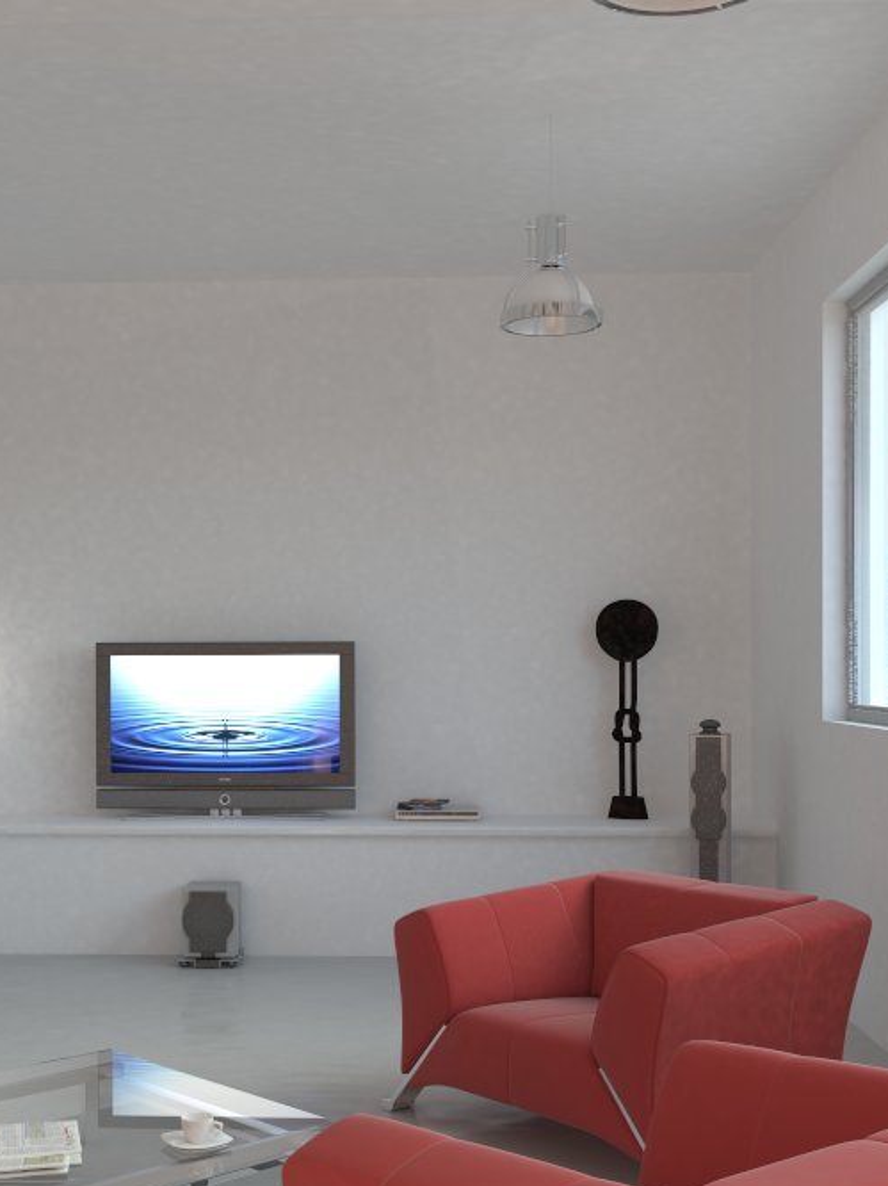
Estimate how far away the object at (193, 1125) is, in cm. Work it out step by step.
Edge pixels: (161, 1136), (231, 1136)
Actual size ≈ 16.8 cm
Size in the image = 231 - 161 = 70 px
Focal length ≈ 1580 px
Distance = focal length * actual size / size in the image = 1580 * 16.8 / 70 = 379.2 cm
